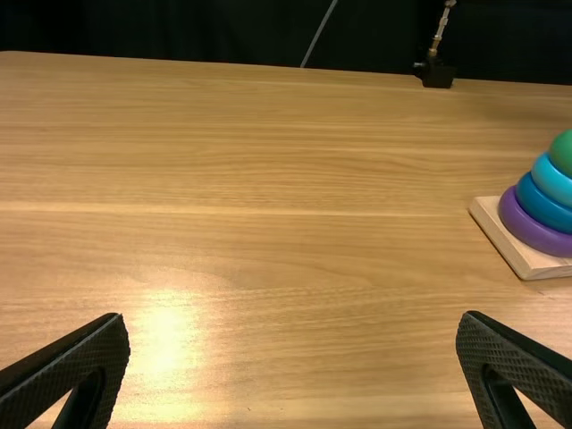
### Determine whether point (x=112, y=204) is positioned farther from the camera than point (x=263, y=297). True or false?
True.

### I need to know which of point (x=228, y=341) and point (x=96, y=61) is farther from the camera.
Point (x=96, y=61).

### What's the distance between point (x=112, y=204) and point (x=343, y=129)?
276 millimeters.

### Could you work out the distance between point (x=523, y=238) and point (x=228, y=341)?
241 millimeters.

